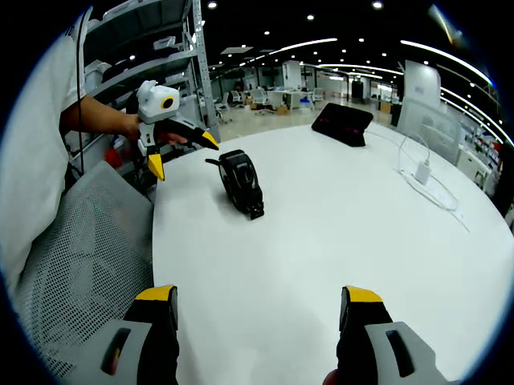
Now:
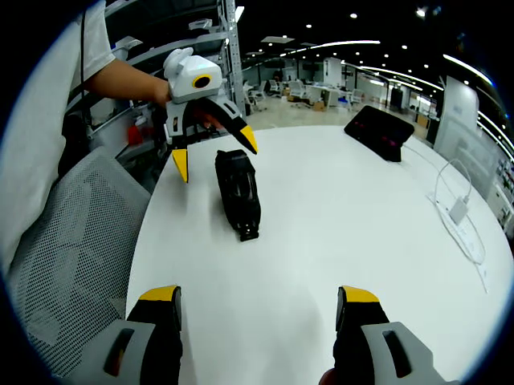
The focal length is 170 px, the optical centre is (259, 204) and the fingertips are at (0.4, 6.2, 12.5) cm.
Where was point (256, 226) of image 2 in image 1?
[261, 206]
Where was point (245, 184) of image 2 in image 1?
[250, 172]
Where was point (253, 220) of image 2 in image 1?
[258, 202]
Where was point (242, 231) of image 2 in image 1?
[251, 212]
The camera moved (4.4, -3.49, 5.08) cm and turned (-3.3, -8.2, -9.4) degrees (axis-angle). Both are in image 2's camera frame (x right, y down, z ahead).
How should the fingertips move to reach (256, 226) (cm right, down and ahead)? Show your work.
Same point in image 1: (261, 206)
Lens distortion: small
With the camera's turn undone = (261, 206) rotated by (3.3, 8.2, 9.4) degrees = (286, 199)
Parallax in x = 286 - 256 = 30 px
Pixels from centre = 286 - 259 = 27 px
Depth = (focal length * move right - pixels from centre * move ahead) / parallax = (170 * 4.4 - 27 * 5.08) / 30 = (748 - 137.16) / 30 = 610.84 / 30 = 20.4 cm
Right of the camera = (x - centre x) * depth / focal length = (256 - 259) * 20.4 / 170 = -0.4 cm
Down from the camera = (y - centre y) * depth / focal length = (226 - 204) * 20.4 / 170 = 2.6 cm
Offset = (right, down, depth) - fingertips = (-0.4, 2.6, 20.4) - (0.4, 6.2, 12.5) = (-0.8, -3.6, 7.9) cm
Is that point where the fingertips would close? no
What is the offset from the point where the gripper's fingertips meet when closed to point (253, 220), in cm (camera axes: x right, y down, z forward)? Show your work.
Same point in image 1: (258, 202)
Lens distortion: small
With the camera's turn undone = (258, 202) rotated by (3.3, 8.2, 9.4) degrees = (284, 194)
Parallax in x = 284 - 253 = 31 px
Pixels from centre = 284 - 259 = 25 px
Depth = (focal length * move right - pixels from centre * move ahead) / parallax = (170 * 4.4 - 25 * 5.08) / 31 = (748 - 127) / 31 = 621 / 31 = 20.0 cm
Right of the camera = (x - centre x) * depth / focal length = (253 - 259) * 20.0 / 170 = -0.7 cm
Down from the camera = (y - centre y) * depth / focal length = (220 - 204) * 20.0 / 170 = 1.9 cm
Offset = (right, down, depth) - fingertips = (-0.7, 1.9, 20.0) - (0.4, 6.2, 12.5) = (-1.1, -4.3, 7.5) cm
Is that point where the fingertips would close? no
